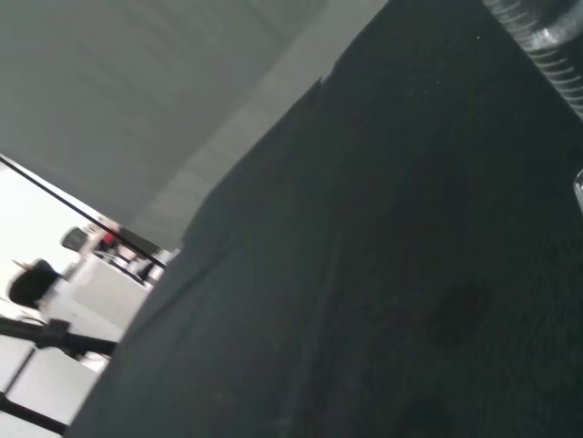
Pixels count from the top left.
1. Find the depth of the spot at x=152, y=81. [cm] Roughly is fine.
About 183cm.
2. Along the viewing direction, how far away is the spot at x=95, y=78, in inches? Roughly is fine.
About 73in.
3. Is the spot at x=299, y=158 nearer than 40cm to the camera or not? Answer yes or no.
No.
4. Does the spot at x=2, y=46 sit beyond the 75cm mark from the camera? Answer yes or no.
Yes.
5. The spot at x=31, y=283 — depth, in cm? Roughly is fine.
About 293cm.
